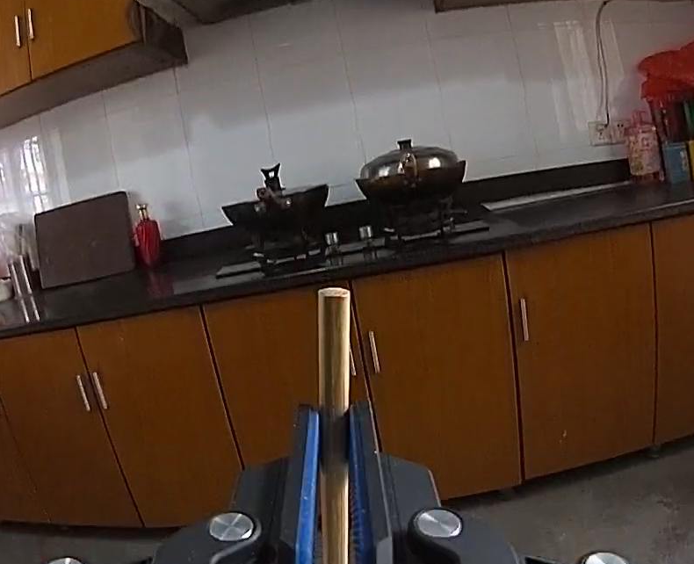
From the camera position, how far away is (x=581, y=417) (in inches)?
53.60

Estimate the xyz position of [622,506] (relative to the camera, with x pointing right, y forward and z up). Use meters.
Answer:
(0.757, 1.259, -0.612)

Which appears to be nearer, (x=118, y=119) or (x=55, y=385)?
(x=55, y=385)

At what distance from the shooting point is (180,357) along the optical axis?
135.9 cm

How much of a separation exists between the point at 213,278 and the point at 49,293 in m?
0.802

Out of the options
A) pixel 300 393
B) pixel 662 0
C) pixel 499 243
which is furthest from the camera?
pixel 662 0

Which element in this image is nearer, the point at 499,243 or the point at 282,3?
the point at 499,243

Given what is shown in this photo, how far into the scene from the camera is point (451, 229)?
1432mm

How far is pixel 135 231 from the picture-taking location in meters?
1.828

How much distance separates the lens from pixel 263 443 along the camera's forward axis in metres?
1.404

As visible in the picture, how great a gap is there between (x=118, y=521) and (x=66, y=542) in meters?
0.250

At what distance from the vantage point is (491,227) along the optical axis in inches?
54.12

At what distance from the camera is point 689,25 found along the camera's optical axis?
1.634 m

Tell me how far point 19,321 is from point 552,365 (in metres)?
1.522

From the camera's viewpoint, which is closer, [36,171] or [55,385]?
[55,385]

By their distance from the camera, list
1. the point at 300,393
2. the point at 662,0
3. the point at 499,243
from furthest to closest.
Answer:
the point at 662,0
the point at 300,393
the point at 499,243

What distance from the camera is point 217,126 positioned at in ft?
5.917

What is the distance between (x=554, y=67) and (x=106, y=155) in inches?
65.07

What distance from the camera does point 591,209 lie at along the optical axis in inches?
54.86

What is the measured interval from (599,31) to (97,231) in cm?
197.1

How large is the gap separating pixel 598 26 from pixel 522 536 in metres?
1.705

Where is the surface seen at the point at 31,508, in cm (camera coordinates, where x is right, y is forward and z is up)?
(-107.6, 151.2, -77.5)

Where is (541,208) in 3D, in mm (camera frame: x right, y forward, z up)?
(582, 1543, 219)
